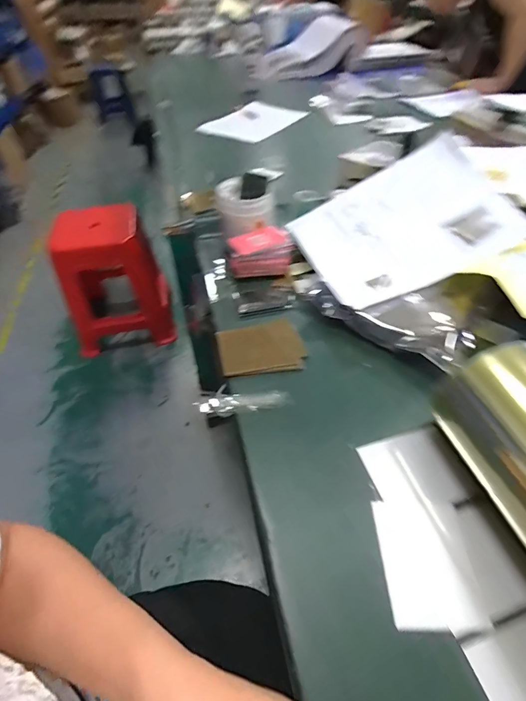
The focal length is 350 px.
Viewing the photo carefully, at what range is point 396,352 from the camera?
46.6cm

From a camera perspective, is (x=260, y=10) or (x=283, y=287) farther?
(x=260, y=10)

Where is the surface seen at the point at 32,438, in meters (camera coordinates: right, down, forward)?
(-0.782, 0.297, 1.183)

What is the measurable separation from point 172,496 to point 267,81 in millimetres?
1420

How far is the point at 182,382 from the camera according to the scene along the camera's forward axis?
1.317m

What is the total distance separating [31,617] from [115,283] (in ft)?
5.353

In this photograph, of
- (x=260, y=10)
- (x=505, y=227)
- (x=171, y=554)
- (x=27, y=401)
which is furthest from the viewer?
(x=260, y=10)

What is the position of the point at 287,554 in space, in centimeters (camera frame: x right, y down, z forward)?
(3.1, 25.4, 43.5)

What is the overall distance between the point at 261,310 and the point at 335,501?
0.944ft

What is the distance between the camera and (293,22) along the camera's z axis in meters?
2.054

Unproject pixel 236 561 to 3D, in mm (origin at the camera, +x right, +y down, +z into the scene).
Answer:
(-74, 581, 962)

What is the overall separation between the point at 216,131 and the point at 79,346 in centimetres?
101.3

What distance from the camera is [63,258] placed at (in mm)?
1243

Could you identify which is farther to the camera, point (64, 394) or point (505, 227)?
point (64, 394)

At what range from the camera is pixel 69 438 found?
1206 mm

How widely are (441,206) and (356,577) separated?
20.67 inches

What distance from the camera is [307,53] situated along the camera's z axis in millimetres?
1353

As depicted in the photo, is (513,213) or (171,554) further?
(171,554)

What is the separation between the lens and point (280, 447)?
0.461 meters

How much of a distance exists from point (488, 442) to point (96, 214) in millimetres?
1367

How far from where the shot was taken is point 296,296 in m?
0.552

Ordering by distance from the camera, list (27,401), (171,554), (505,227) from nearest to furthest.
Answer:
(505,227), (171,554), (27,401)

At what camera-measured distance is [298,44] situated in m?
1.364
